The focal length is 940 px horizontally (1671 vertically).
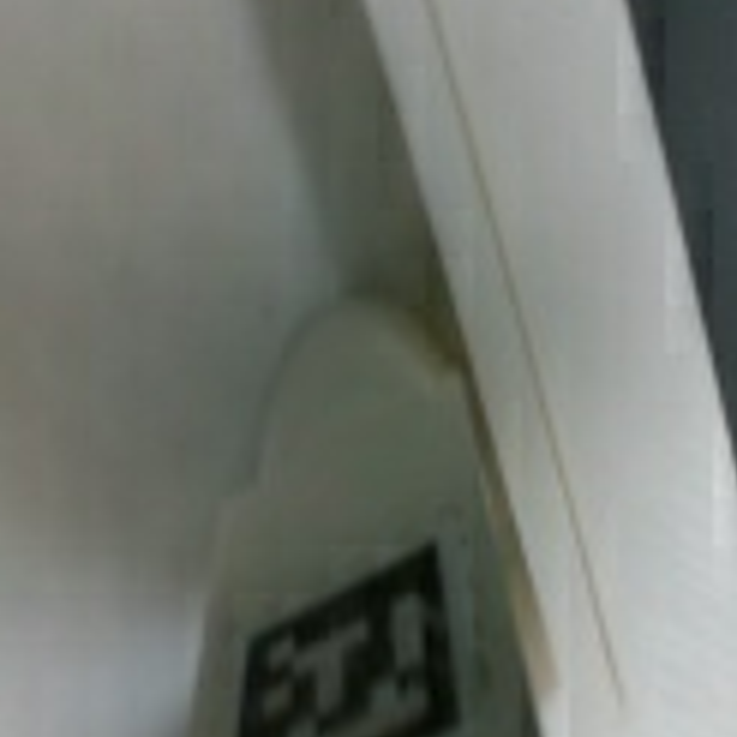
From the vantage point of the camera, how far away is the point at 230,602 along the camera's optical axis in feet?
0.328

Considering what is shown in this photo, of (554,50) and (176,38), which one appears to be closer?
(554,50)

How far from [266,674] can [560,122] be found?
5.1 centimetres

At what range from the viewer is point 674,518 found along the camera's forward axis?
122mm

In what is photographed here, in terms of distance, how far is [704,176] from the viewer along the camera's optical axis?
145 millimetres

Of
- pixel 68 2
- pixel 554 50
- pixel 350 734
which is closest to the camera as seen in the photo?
pixel 350 734

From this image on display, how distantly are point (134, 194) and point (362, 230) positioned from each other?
3.3 centimetres

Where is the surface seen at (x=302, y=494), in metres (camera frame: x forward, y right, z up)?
(0.108, -0.008, -0.008)

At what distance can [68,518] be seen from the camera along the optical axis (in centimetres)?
14.4

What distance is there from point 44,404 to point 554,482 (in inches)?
2.93

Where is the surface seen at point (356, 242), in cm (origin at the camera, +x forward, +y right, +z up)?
(13.9, -0.2, 1.0)

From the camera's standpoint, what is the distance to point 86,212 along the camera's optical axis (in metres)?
0.136

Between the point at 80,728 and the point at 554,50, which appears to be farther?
the point at 80,728

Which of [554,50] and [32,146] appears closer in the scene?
[554,50]

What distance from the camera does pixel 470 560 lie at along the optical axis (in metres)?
0.090

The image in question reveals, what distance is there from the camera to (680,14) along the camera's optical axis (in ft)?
0.461

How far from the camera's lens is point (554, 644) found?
0.406 feet

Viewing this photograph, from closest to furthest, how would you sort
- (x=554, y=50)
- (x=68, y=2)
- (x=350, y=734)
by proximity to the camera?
(x=350, y=734) → (x=554, y=50) → (x=68, y=2)

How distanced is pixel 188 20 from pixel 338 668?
0.216 ft

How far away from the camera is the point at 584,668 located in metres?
0.124

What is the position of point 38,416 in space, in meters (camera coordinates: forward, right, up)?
(0.141, -0.049, -0.004)

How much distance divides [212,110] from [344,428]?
0.037 metres

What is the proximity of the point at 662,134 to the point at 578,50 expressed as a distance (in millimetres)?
38
